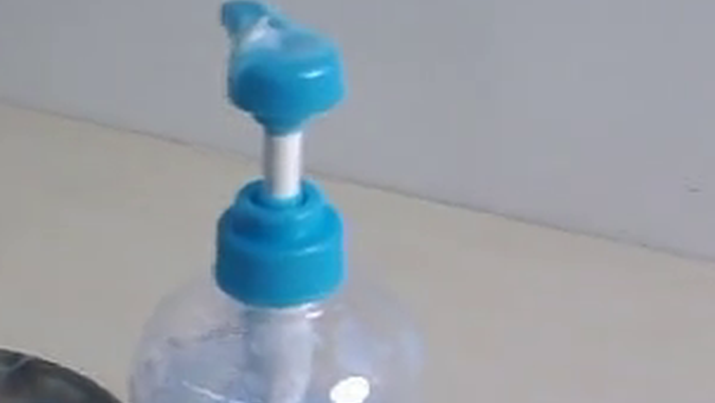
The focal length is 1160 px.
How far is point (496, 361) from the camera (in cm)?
62.6
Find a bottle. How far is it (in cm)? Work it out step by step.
Position in the image: (275, 375)
Endpoints: (162, 305), (398, 305)
Size in the image = 398 - 162 = 236 px
Actual size ≈ 7.0 cm
Distance from the camera = focal length × actual size / size in the image = 1160 × 7.0 / 236 = 34.4 cm
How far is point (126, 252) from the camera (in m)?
0.73
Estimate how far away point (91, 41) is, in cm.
84.5
